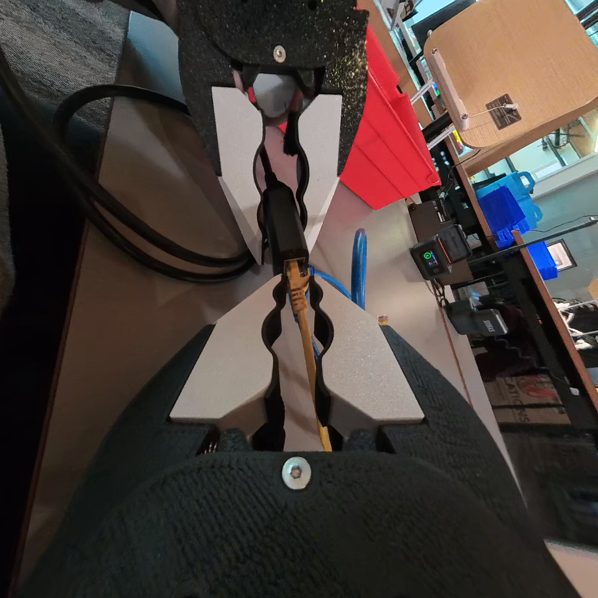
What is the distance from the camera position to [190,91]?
0.124 m

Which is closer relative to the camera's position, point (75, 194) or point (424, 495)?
point (424, 495)

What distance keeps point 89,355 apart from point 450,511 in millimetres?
136

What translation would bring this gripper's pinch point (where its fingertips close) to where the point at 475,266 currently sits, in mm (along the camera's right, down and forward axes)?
(1340, -236, 1755)

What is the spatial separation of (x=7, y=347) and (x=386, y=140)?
0.366 metres

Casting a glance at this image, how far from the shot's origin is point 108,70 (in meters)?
0.890

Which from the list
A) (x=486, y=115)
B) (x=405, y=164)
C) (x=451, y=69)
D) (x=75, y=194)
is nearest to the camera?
(x=75, y=194)

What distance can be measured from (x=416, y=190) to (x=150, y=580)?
0.459 metres

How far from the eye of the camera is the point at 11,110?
0.171 meters

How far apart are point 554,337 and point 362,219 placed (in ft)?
5.279

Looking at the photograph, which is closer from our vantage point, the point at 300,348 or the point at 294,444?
the point at 294,444

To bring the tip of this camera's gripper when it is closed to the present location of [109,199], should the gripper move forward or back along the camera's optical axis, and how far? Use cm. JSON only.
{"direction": "back", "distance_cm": 2.8}

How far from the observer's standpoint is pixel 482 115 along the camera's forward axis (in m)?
0.539

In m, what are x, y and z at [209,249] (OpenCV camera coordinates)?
(-0.061, -0.034, 0.171)

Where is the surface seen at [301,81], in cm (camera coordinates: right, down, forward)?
(0.1, -11.4, 13.1)

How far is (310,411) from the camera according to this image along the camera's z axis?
0.189 metres

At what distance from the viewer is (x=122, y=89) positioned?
0.158m

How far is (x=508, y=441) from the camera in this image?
303.7cm

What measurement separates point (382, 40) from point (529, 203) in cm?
187.2

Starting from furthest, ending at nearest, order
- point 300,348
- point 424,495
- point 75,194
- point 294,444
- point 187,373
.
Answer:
point 300,348 → point 294,444 → point 75,194 → point 187,373 → point 424,495

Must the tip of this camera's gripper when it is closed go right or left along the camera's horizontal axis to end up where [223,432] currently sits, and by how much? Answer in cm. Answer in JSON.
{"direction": "left", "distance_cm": 1.9}

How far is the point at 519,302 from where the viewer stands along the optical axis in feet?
4.662

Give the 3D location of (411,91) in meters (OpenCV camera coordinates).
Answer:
(0.308, -0.569, 0.687)

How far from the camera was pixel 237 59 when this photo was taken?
0.389 ft

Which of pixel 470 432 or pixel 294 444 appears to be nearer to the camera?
pixel 470 432

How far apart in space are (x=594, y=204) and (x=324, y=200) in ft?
14.214

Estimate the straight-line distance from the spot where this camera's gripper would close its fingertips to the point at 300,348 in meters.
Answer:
0.073
